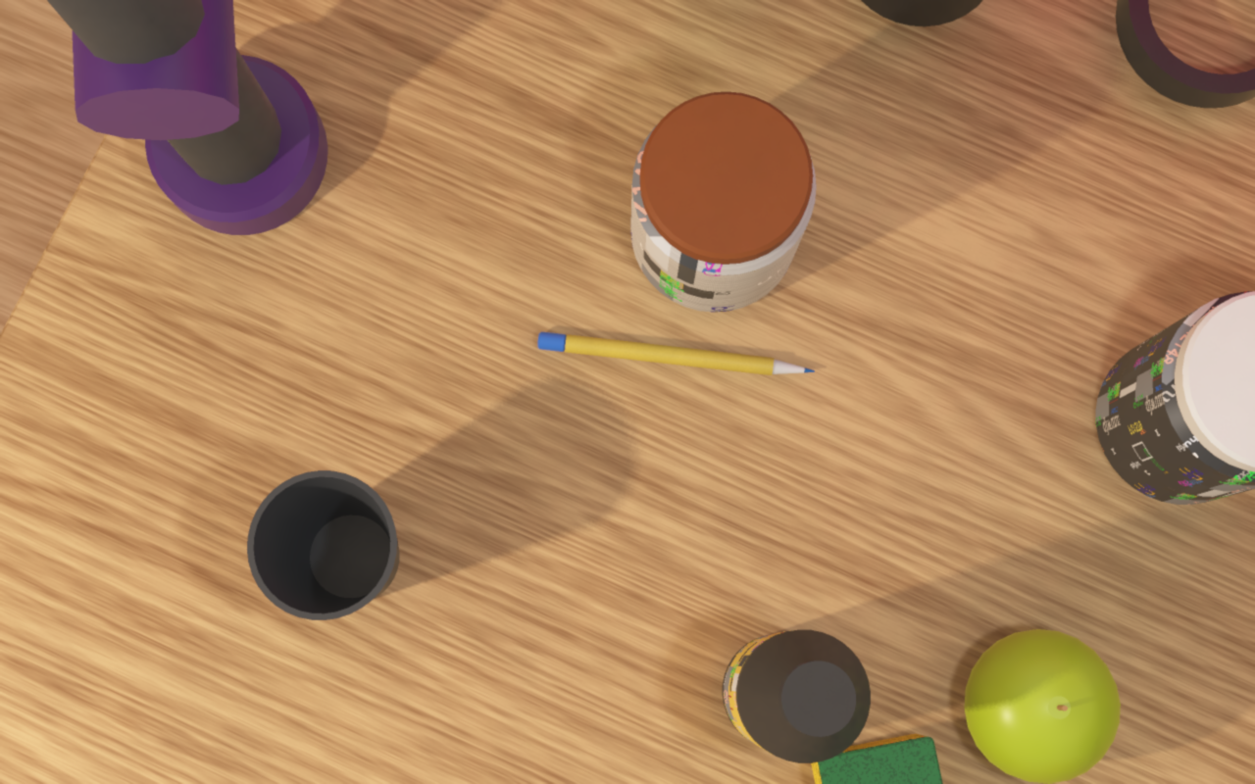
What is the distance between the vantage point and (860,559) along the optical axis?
2.867 ft

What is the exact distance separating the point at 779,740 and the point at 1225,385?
248 millimetres

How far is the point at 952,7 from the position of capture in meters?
0.90

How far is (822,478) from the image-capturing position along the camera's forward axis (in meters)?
0.88

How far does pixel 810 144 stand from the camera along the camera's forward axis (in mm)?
907

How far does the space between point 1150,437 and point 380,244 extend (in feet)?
1.30

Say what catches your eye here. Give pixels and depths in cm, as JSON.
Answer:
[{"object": "pen", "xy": [666, 354], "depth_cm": 88.0}, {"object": "cup", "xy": [323, 545], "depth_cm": 86.9}]

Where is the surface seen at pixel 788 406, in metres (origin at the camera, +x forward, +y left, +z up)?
(0.886, -0.083, -0.007)

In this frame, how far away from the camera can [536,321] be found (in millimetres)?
892

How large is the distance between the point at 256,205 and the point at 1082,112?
432mm

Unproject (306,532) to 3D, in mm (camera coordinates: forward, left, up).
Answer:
(854, 159, -70)

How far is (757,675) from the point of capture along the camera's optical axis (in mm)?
733

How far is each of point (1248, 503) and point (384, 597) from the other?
1.449 feet

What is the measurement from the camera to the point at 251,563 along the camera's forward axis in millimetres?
781

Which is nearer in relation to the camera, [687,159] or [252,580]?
[687,159]

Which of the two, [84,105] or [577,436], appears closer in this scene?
[84,105]

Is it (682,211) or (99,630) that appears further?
(99,630)

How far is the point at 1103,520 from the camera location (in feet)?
2.88
